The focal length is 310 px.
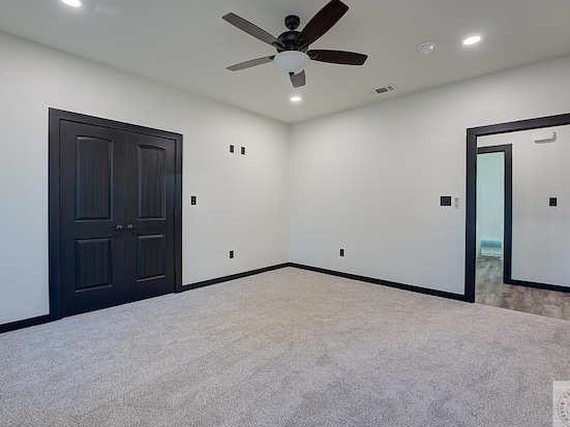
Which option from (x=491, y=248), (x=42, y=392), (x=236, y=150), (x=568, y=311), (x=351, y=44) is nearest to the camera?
(x=42, y=392)

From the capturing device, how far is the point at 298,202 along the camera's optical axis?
5.78 metres

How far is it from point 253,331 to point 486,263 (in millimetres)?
5649

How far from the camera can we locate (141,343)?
2624mm

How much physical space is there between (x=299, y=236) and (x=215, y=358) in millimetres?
3561

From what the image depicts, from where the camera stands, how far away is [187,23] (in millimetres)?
2643

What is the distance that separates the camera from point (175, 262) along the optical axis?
4.12 metres

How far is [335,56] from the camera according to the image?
2.58 metres

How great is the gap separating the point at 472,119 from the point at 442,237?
1.50 metres

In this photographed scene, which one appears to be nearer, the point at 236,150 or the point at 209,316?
the point at 209,316

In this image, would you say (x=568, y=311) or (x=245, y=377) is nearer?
(x=245, y=377)

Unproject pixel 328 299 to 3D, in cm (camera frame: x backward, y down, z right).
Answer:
(-390, 108, 55)

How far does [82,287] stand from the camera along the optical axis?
10.8 ft

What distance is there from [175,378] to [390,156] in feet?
12.7

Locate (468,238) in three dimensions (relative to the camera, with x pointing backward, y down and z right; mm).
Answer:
(-3812, 304, 2243)

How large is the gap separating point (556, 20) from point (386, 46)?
52.2 inches

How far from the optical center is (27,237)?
9.69 ft

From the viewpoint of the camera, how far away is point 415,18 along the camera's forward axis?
256cm

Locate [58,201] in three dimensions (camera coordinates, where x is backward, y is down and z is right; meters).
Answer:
(-3.12, -0.13, -2.31)

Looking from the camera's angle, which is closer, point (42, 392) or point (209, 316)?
point (42, 392)

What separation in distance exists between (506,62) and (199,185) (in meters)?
3.95

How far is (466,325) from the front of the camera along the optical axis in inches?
121

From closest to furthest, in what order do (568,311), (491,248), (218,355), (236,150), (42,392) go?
1. (42,392)
2. (218,355)
3. (568,311)
4. (236,150)
5. (491,248)
